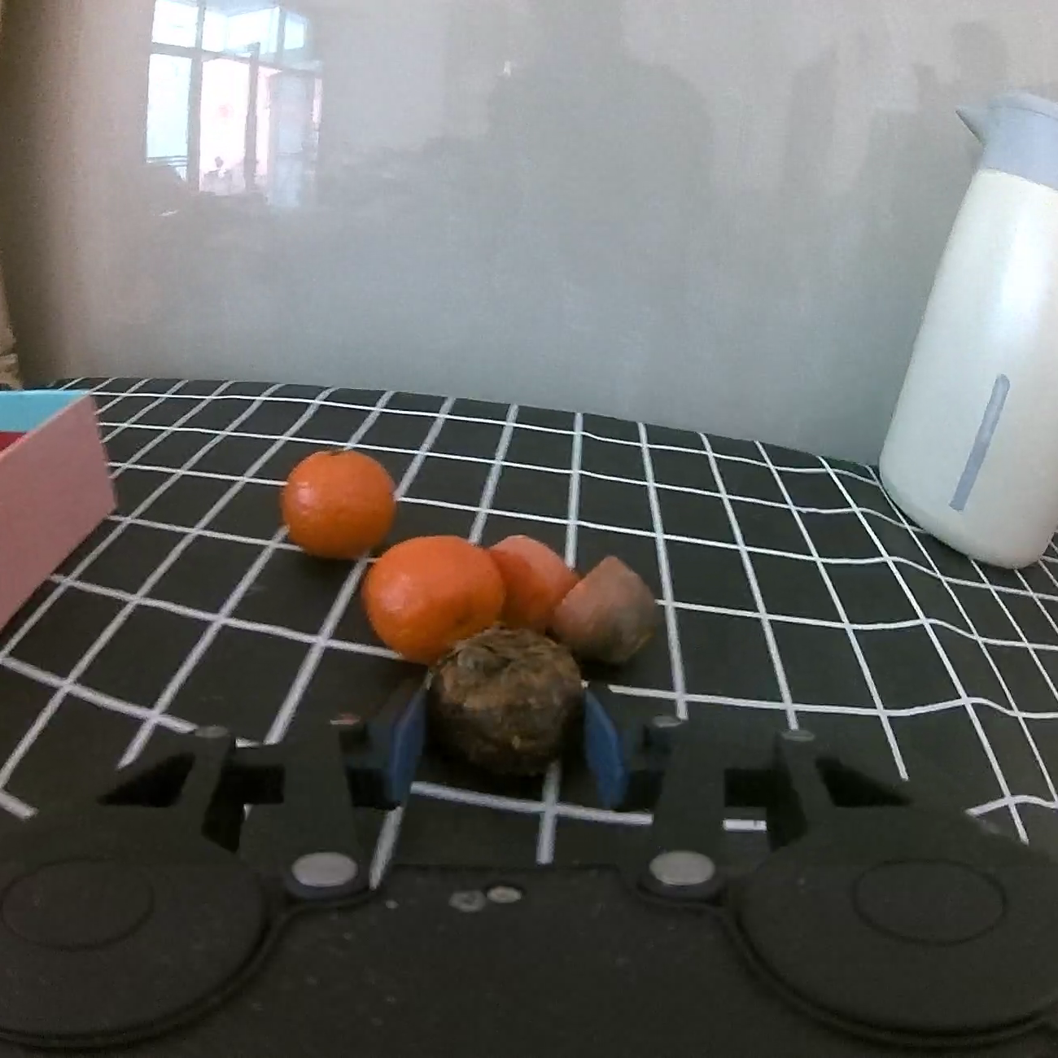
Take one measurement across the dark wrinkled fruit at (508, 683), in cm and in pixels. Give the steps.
Actual size ≈ 3.4 cm
Edges: (500, 776), (513, 629)
Size in the image = √((513 - 500)² + (776 - 629)²) = 148 px
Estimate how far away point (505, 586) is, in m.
0.180
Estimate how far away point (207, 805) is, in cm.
6.7
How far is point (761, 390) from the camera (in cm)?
35.2
